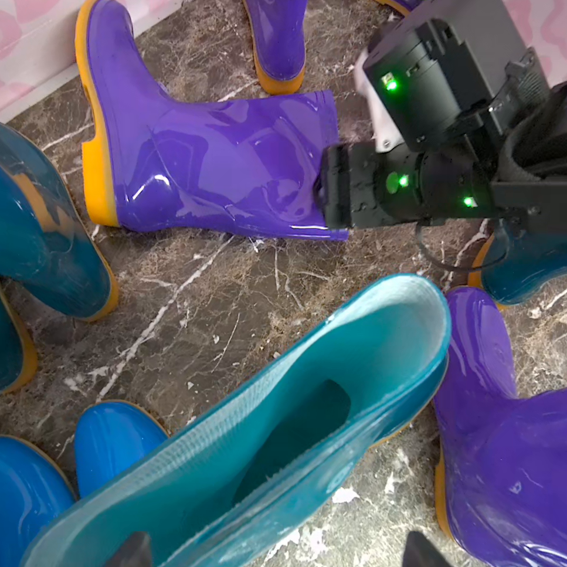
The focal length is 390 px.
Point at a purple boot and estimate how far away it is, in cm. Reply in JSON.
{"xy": [213, 160], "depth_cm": 41.1}
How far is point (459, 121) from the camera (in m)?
0.220
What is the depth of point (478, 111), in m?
0.211
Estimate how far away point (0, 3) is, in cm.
41.0
